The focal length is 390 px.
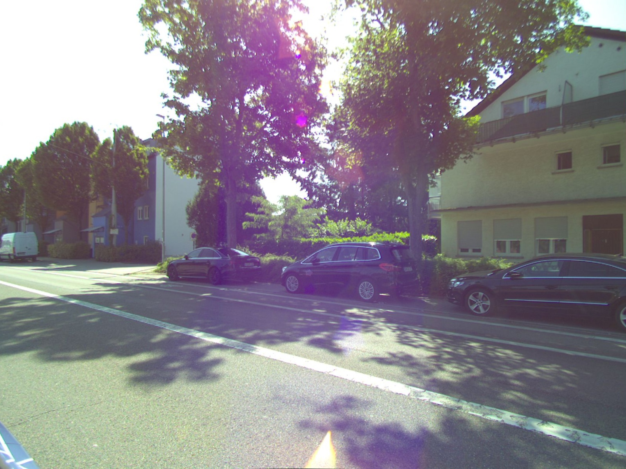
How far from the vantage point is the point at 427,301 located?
35.6 ft

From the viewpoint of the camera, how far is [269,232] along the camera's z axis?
26.9 metres

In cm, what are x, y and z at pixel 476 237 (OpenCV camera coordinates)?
(804, 12, 1940)

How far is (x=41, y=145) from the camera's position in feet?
123

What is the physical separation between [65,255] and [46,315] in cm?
3463

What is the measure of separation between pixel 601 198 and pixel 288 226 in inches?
546

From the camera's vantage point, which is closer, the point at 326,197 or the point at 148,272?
the point at 148,272

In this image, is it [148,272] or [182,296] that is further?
[148,272]

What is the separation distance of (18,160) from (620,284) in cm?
6603

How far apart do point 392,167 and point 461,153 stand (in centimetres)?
224

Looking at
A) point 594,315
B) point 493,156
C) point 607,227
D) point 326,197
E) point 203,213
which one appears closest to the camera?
point 594,315

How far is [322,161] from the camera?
3771 cm

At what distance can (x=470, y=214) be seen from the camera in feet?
64.2

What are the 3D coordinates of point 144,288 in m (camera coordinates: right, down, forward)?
(-5.92, 1.85, 13.60)

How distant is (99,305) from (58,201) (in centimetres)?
3376

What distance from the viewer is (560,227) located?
16800 millimetres

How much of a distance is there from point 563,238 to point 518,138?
4.50 m

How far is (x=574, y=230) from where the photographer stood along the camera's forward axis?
1633cm

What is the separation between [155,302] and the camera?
9846 millimetres

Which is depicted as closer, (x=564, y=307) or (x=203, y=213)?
(x=564, y=307)

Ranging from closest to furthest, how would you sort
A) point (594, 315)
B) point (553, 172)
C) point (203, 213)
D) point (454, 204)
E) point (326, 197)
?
1. point (594, 315)
2. point (553, 172)
3. point (454, 204)
4. point (203, 213)
5. point (326, 197)

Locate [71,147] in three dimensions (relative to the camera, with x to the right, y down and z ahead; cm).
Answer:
(-2329, -810, 3691)

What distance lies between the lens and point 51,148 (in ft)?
123
